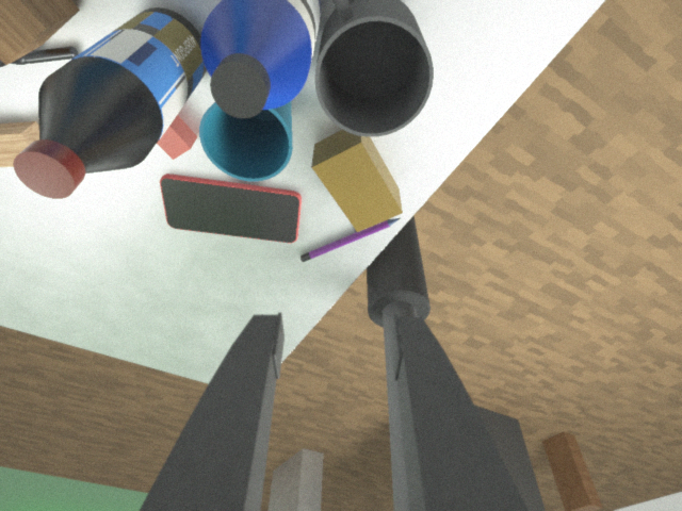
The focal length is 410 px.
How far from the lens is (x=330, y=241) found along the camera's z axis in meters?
0.53

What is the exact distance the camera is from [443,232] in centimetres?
160.3

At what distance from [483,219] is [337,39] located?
1.31m

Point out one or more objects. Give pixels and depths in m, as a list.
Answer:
- cup (248, 142): 0.386 m
- phone (230, 208): 0.483 m
- mug (373, 67): 0.375 m
- pen (347, 240): 0.513 m
- block (357, 179): 0.407 m
- bottle (259, 52): 0.226 m

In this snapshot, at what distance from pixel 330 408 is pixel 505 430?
3.578 ft

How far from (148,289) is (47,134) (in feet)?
1.32

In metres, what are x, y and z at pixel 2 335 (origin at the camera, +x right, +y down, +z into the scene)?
(-1.760, 0.419, 2.140)

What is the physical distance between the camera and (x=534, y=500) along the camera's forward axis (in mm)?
2297

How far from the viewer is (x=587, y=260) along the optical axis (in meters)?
1.69

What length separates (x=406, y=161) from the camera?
44.6 cm

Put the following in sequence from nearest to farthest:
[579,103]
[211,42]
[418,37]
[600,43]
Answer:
[211,42] → [418,37] → [600,43] → [579,103]

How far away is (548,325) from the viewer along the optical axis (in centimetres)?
199.1

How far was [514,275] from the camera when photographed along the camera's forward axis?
5.770 ft

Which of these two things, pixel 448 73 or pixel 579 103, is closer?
pixel 448 73

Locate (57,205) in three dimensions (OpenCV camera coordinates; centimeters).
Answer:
(-34.3, -6.0, 49.7)

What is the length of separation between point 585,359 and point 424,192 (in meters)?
2.19

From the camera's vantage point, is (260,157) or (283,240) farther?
(283,240)

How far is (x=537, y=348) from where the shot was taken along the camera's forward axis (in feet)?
6.98
